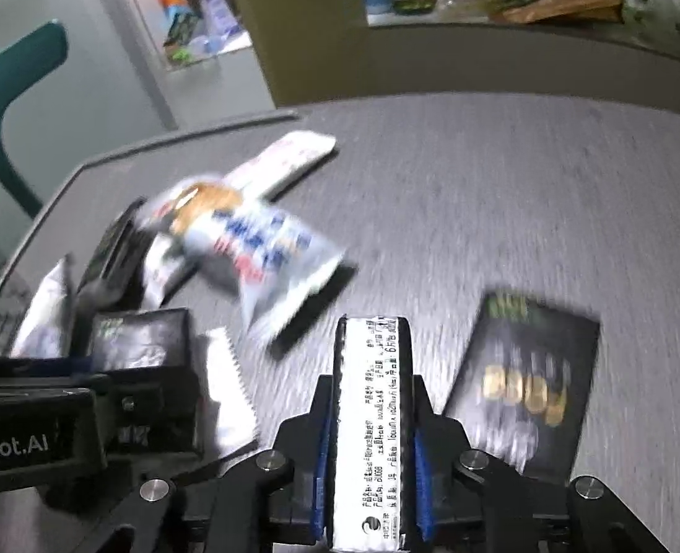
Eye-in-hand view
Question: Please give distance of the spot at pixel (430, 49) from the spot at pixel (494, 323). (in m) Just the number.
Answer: 0.776

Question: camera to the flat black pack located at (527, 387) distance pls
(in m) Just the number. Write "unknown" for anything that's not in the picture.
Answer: 0.113

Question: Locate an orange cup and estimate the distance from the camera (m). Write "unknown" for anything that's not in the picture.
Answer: unknown

